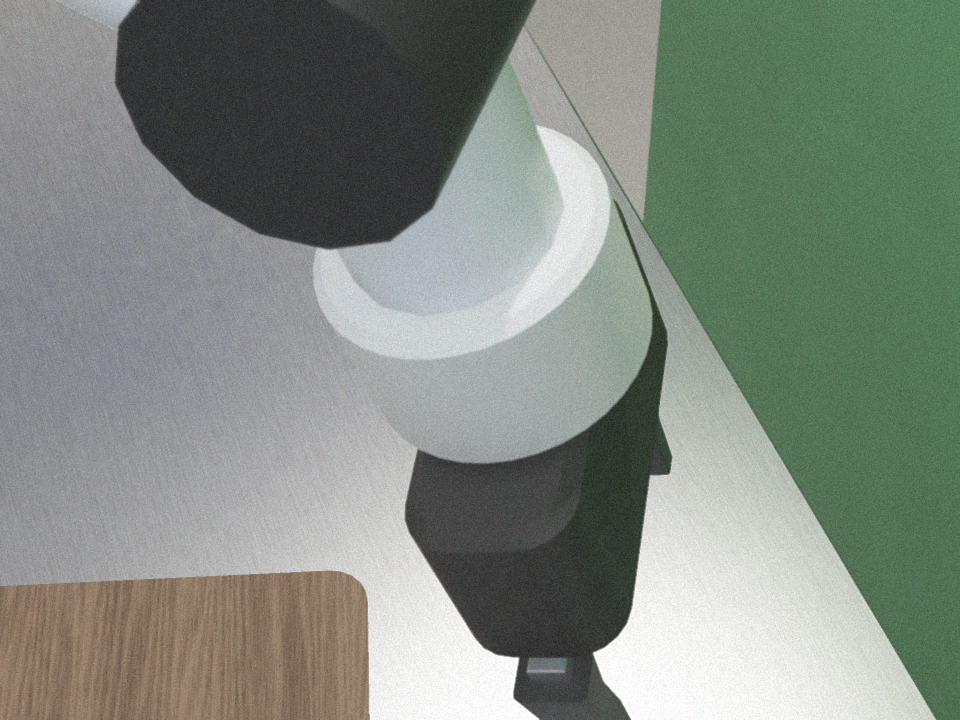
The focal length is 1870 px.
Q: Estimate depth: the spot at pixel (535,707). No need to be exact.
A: I'd say 0.49 m.
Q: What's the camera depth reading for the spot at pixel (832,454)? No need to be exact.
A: Roughly 1.02 m from the viewpoint.
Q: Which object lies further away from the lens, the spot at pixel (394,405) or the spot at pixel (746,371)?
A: The spot at pixel (746,371) is farther.
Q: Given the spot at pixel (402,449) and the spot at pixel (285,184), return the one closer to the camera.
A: The spot at pixel (285,184), by the look of it.
